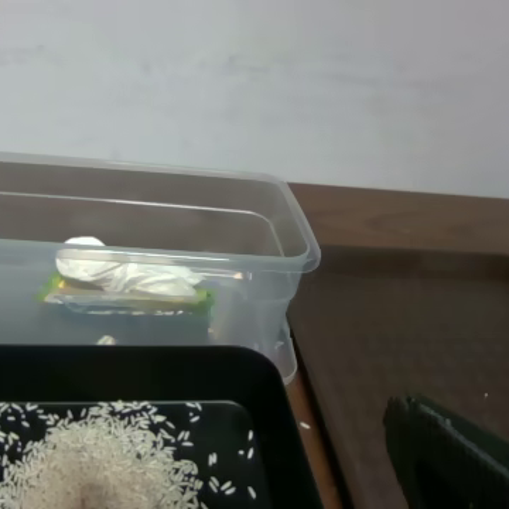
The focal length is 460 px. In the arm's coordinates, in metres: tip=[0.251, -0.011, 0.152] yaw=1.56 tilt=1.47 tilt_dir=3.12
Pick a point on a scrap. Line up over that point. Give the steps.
Scrap: pixel (115, 273)
Going straight down, the gripper lands: below the picture
Gap right in the picture ≈ -0.034 m
Gap up in the picture ≈ 0.157 m
Picture right, in the arm's axes = (cos(yaw), sin(yaw)) = (cos(1.56), sin(1.56)) = (0.011, 1.000)
Picture up, in the arm's axes = (-sin(yaw), cos(yaw)) = (-1.000, 0.011)
Move = gap right · picture right + gap up · picture up = -0.034 · (0.011, 1.000) + 0.157 · (-1.000, 0.011) = (-0.157, -0.032) m
Target = tip + move = (0.251, -0.011) + (-0.157, -0.032) = (0.094, -0.043) m
Length of the move = √((-0.157)² + (-0.032)²) = 0.160 m
Lined up before the move (within 0.02 m)? 0.160 ≥ 0.02, so no
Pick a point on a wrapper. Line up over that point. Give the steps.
Wrapper: pixel (135, 300)
Going straight down, the gripper lands: below the picture
Gap right in the picture ≈ -0.022 m
Gap up in the picture ≈ 0.158 m
Picture right, in the arm's axes = (cos(yaw), sin(yaw)) = (cos(1.56), sin(1.56)) = (0.011, 1.000)
Picture up, in the arm's axes = (-sin(yaw), cos(yaw)) = (-1.000, 0.011)
Move = gap right · picture right + gap up · picture up = -0.022 · (0.011, 1.000) + 0.158 · (-1.000, 0.011) = (-0.158, -0.020) m
Target = tip + move = (0.251, -0.011) + (-0.158, -0.020) = (0.093, -0.031) m
Length of the move = √((-0.158)² + (-0.020)²) = 0.159 m
Lined up before the move (within 0.02 m)? 0.159 ≥ 0.02, so no
